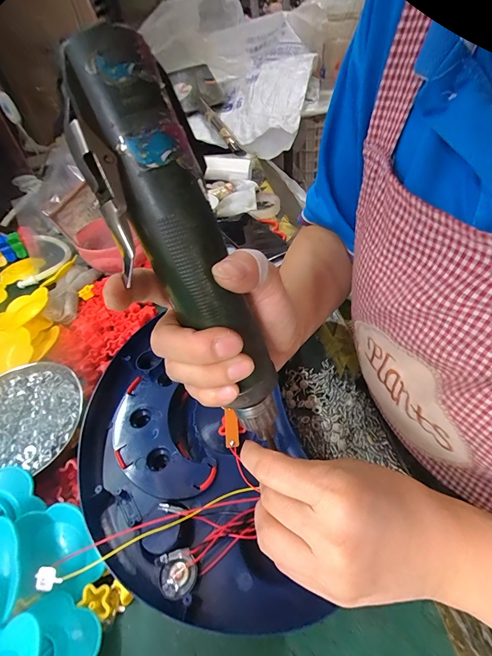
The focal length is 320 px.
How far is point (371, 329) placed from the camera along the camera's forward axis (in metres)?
0.25

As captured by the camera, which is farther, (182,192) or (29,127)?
(29,127)

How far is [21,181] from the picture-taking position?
0.70m

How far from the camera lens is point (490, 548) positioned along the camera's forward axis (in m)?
0.16

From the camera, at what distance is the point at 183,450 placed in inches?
12.34

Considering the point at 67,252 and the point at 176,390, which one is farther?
the point at 67,252

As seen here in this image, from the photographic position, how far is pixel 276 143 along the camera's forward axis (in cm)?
78.9

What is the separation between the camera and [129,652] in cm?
22.7

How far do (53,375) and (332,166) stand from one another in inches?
14.16

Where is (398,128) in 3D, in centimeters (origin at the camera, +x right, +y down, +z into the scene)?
(9.8, -12.8, 20.5)

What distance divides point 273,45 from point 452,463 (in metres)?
1.43

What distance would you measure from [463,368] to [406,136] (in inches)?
5.71

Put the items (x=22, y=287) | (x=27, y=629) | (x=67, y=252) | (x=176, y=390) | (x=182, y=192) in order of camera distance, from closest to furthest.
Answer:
(x=182, y=192), (x=27, y=629), (x=176, y=390), (x=22, y=287), (x=67, y=252)

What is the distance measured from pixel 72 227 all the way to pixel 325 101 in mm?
822

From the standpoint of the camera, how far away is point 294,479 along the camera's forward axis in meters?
0.16

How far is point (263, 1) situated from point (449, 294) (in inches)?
85.04

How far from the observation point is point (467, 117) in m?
0.16

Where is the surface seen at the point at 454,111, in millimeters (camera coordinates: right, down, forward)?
(105, -109, 160)

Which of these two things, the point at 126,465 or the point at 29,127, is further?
the point at 29,127

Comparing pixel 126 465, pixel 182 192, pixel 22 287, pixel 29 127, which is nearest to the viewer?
pixel 182 192

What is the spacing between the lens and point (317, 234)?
1.082ft

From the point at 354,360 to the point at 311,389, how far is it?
2.75 inches

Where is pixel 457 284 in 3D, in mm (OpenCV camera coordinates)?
(111, -23, 167)
